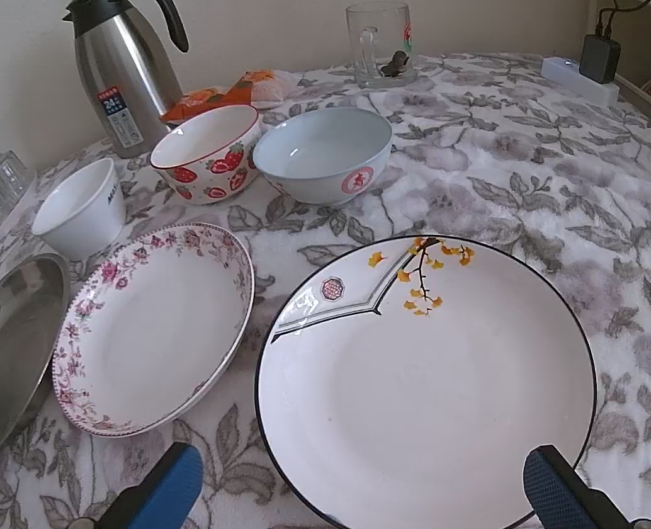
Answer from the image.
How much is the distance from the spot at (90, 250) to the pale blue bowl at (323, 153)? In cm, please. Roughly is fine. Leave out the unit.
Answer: 26
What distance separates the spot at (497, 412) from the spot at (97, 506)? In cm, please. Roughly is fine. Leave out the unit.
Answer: 26
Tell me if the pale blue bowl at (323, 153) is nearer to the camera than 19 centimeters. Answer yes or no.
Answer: No.
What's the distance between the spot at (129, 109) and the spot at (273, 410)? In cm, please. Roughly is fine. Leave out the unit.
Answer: 47
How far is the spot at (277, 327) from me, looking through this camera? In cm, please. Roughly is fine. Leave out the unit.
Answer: 22
